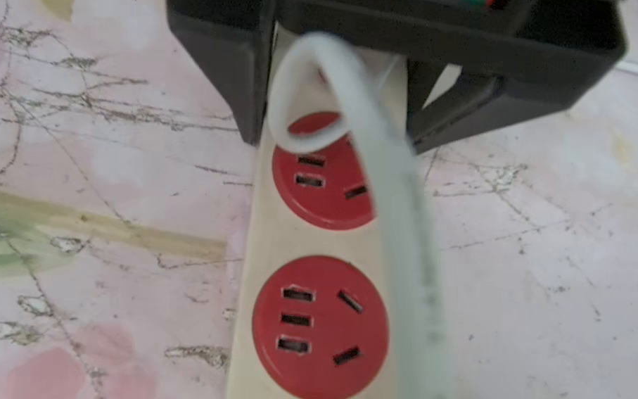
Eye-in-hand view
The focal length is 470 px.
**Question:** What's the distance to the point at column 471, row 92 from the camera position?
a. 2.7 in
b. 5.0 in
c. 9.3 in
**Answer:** b

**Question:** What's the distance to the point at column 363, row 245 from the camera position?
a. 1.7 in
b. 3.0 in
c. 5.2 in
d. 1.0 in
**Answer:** c

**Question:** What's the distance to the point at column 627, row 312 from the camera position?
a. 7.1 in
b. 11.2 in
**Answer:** a

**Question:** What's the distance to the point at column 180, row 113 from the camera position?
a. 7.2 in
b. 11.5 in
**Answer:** a

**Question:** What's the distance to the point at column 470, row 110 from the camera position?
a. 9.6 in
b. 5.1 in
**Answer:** b

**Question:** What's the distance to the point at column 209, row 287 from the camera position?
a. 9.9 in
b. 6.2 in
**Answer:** b

